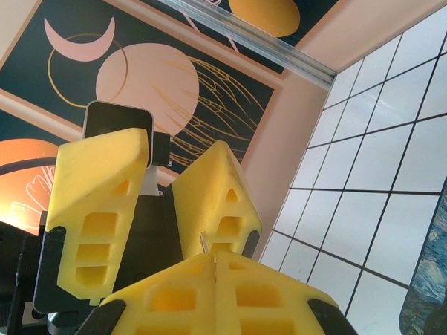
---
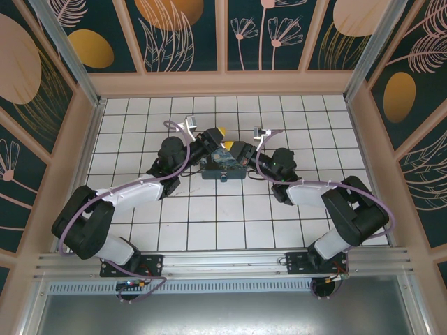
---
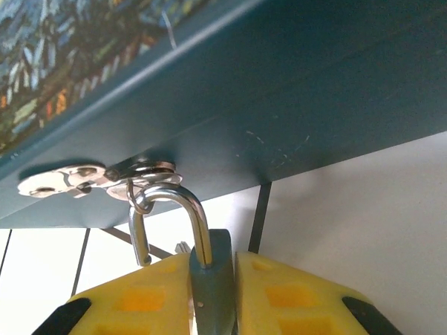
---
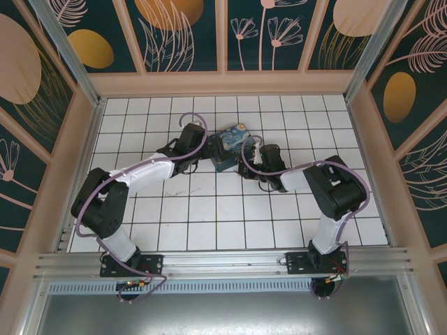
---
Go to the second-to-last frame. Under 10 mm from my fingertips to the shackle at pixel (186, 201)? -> no
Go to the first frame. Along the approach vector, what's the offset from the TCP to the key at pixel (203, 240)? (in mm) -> Something like 21 mm.
